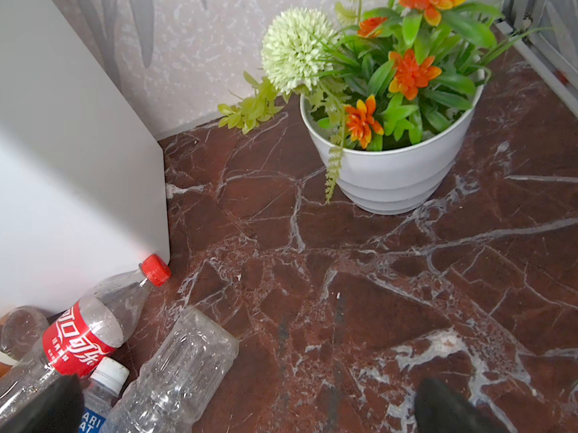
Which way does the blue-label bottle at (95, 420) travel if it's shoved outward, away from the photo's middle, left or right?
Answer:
Left
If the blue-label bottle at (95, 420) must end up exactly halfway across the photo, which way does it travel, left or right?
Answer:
Right
